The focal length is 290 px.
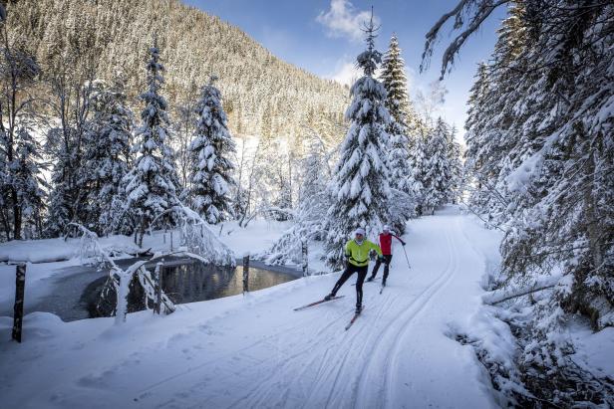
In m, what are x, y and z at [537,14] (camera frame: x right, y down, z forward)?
(2.96, -2.44, 3.72)

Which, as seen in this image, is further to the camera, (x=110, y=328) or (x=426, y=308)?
(x=426, y=308)

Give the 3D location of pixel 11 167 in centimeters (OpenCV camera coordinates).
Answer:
(-1785, -223, 1756)

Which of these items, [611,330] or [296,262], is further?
[296,262]

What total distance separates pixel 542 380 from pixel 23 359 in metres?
8.77

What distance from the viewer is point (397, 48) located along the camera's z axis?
21.9 m

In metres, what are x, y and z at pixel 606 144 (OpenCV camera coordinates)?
(3.82, -0.76, 3.71)

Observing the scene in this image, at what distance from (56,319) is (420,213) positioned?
41.3 meters

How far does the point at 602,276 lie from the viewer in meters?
4.85

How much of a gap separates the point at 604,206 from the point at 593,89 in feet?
5.86

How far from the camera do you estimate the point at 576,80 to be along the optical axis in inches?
185

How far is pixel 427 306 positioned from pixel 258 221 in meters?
22.8

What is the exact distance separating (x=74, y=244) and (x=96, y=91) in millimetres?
10442

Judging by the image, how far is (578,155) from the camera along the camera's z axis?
4738mm

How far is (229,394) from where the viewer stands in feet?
13.5

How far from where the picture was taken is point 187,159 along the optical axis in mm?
27531

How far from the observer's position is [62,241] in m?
19.7

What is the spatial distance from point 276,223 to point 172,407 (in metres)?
23.2

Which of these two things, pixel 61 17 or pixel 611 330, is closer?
pixel 611 330

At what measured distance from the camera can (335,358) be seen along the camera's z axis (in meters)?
5.26

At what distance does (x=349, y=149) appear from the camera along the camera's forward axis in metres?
14.1

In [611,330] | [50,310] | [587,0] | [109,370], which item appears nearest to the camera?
[587,0]

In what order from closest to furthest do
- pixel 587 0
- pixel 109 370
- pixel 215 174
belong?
pixel 587 0
pixel 109 370
pixel 215 174
